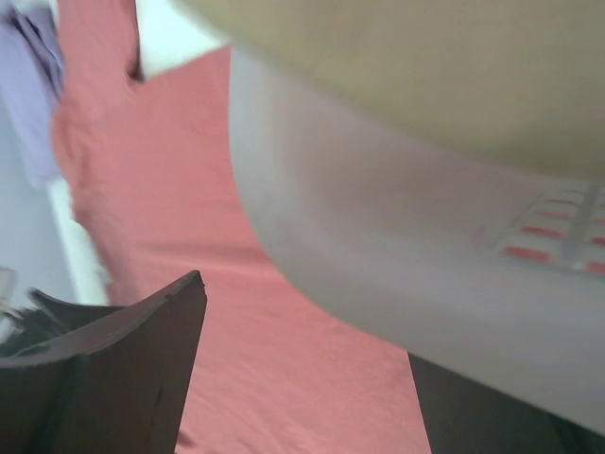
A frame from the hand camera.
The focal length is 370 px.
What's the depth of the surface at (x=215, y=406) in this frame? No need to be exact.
Approx. 46 cm.

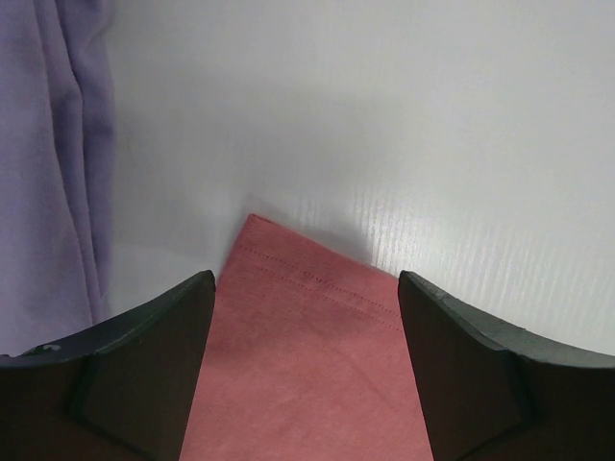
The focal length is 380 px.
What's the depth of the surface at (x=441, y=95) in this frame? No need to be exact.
Approx. 16 cm.

